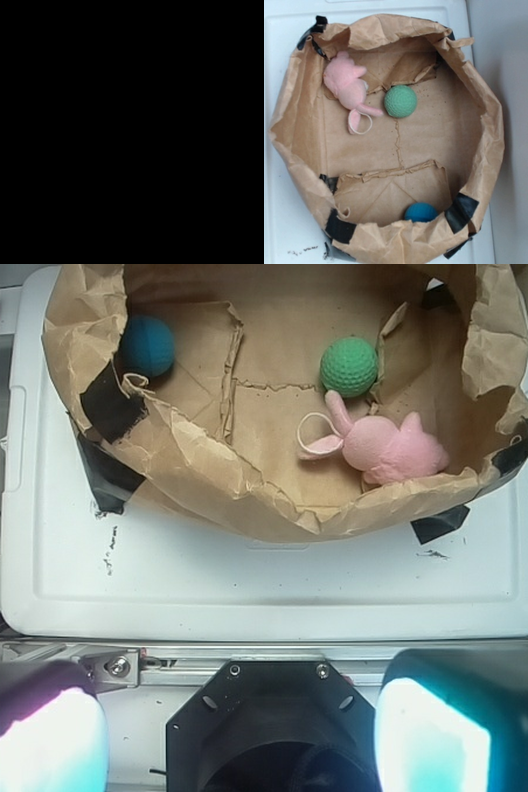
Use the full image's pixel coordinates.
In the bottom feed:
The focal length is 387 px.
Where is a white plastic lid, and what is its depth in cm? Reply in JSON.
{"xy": [267, 578], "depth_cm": 28.6}
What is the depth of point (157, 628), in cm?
28.6
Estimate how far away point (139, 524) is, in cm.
29.2
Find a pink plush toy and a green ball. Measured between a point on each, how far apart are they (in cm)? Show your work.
Pink plush toy: at (383, 445), depth: about 26.1 cm
Green ball: at (351, 365), depth: about 26.2 cm
Offset in the image plane: about 6.0 cm
Depth offset = 26.2 - 26.1 = 0.1 cm
Straight-line distance = sqrt(offset in the image plane^2 + depth offset^2) = sqrt(6.0^2 + 0.1^2) = 6.0 cm
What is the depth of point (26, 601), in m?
0.292
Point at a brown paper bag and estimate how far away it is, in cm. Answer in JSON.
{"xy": [222, 463], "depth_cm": 17.0}
